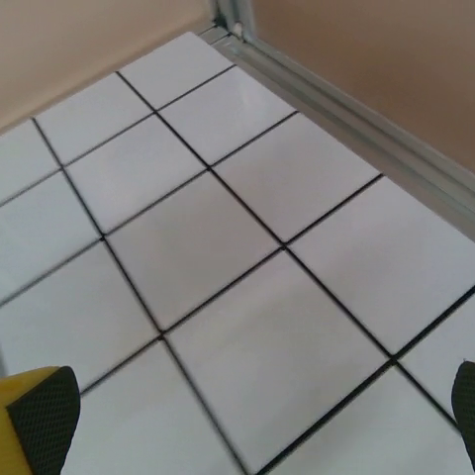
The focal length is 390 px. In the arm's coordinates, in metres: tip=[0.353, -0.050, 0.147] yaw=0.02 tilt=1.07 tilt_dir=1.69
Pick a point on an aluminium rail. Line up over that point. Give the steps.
Aluminium rail: at (416, 167)
Where the gripper would land: (312, 450)
Gap right in the image ≈ 0.095 m
Gap up in the image ≈ 0.183 m
Image right, in the arm's axes = (cos(yaw), sin(yaw)) = (cos(0.02), sin(0.02)) = (1.000, 0.020)
Image up, in the arm's axes = (-sin(yaw), cos(yaw)) = (-0.020, 1.000)
Move = gap right × image right + gap up × image up = 0.095 × (1.000, 0.020) + 0.183 × (-0.020, 1.000) = (0.091, 0.185) m
Target = tip + move = (0.353, -0.050) + (0.091, 0.185) = (0.444, 0.135) m
Distance to move = √(0.091² + 0.185²) = 0.206 m
Lined up to begin with (within 0.02 m)? 0.206 ≥ 0.02, so no
